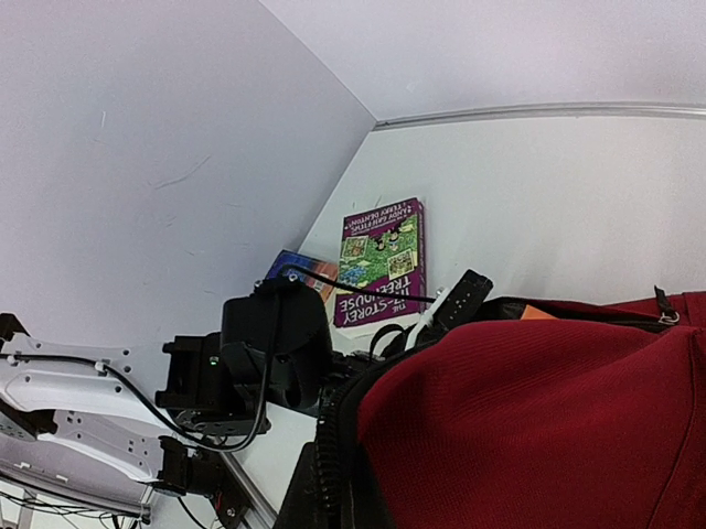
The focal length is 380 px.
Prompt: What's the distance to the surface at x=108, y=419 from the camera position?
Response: Roughly 416 mm.

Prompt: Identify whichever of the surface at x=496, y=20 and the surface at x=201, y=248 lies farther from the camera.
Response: The surface at x=201, y=248.

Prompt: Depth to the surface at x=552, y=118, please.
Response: Roughly 488 mm.

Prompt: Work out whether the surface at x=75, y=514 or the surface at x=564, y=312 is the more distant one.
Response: The surface at x=75, y=514.

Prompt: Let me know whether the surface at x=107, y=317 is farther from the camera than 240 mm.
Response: Yes.

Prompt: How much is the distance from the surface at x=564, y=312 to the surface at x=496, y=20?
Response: Roughly 411 mm.

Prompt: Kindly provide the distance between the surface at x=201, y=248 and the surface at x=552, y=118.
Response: Roughly 634 mm.

